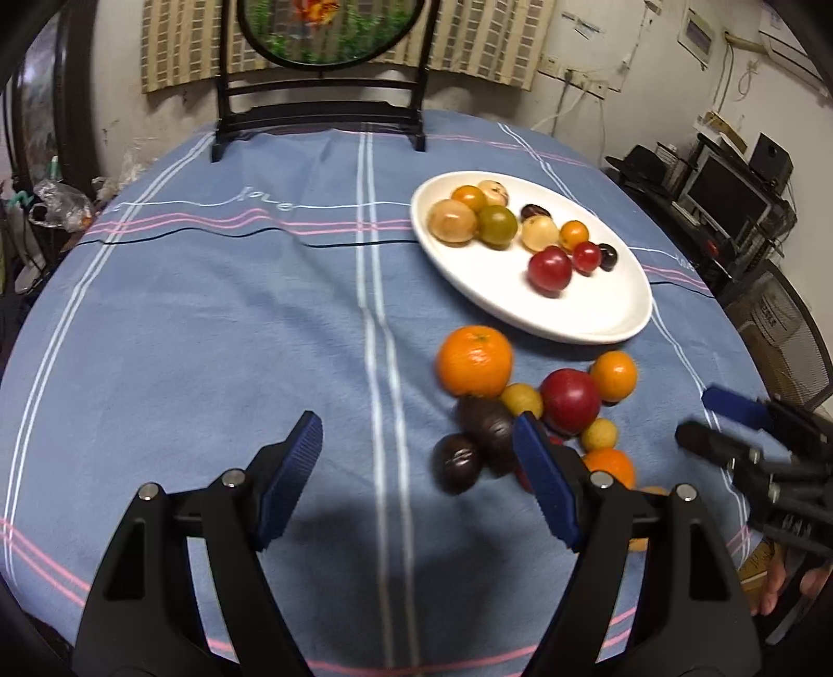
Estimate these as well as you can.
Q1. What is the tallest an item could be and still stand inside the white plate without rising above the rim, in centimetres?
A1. 2.9 cm.

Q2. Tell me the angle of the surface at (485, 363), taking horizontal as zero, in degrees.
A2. 26 deg.

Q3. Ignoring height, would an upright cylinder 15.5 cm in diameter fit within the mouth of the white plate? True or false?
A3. True.

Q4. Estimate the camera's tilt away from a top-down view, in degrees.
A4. 39 deg.

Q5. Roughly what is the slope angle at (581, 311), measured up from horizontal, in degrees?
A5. 2 deg.

